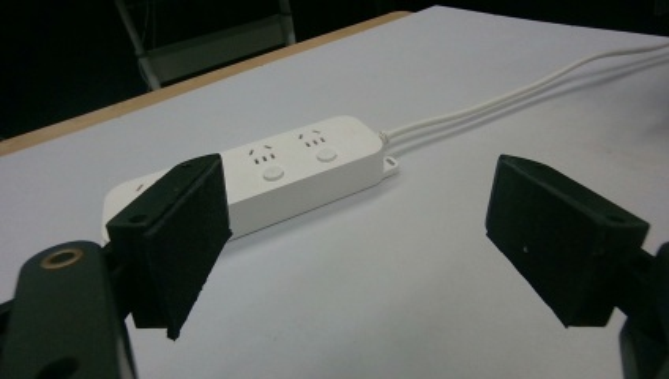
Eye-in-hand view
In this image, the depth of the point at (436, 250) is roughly 22.3 cm.
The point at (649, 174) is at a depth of 25.8 cm.
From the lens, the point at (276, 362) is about 17.7 cm away.
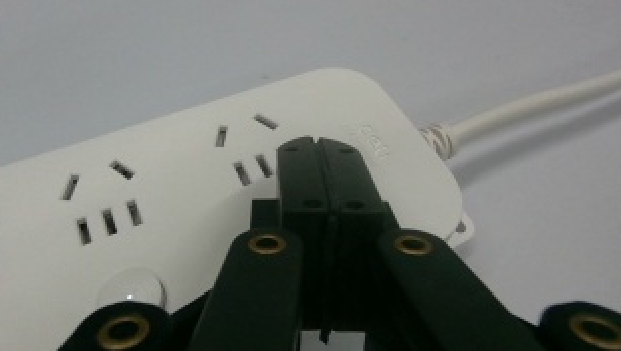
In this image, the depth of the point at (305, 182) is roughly 9.2 cm.
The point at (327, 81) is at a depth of 14.4 cm.
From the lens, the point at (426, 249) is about 7.9 cm away.
